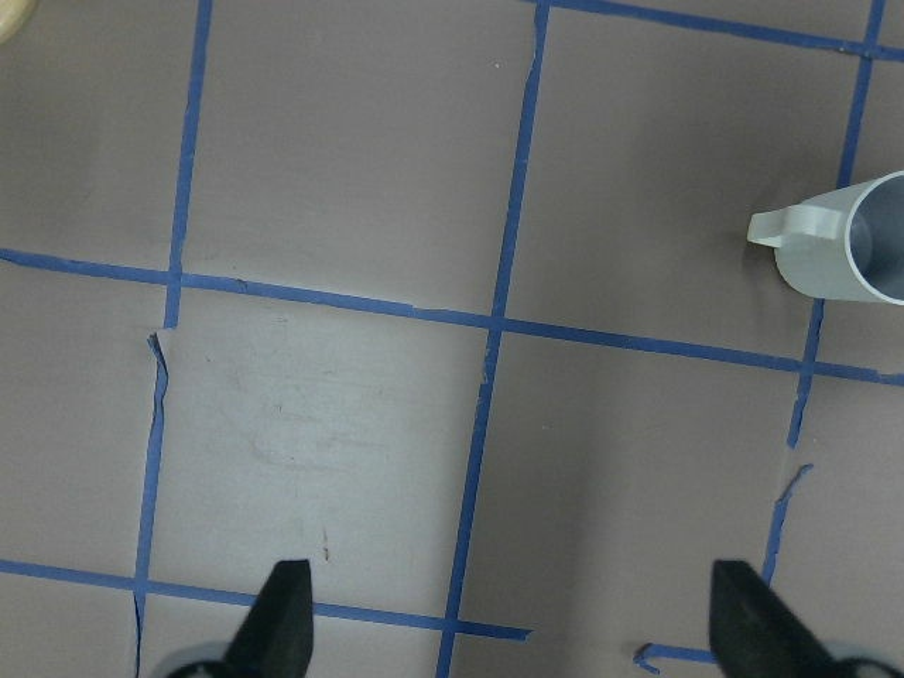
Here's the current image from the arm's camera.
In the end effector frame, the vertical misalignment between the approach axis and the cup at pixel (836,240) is 0.093 m up.
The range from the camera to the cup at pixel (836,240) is 0.400 m.
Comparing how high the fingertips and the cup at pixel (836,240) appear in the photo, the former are lower.
